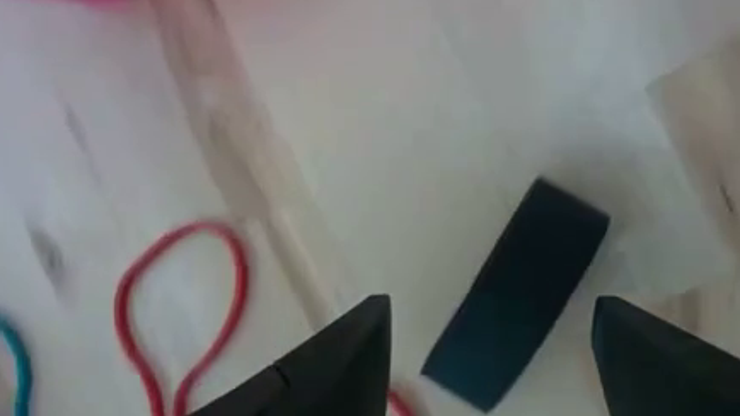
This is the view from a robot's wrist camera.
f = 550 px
Estimate the camera's range to the point at (650, 375). Answer in inches. Answer: 3.0 inches.
How far into the scene is the point at (169, 358), counting from the camera? Answer in inches. Answer: 6.6 inches.
Nearer to camera: the point at (331, 411), or the point at (728, 341)? Answer: The point at (331, 411).
The point at (57, 340): more than 3.6 inches from the lens or not? (Y/N) Answer: Y.
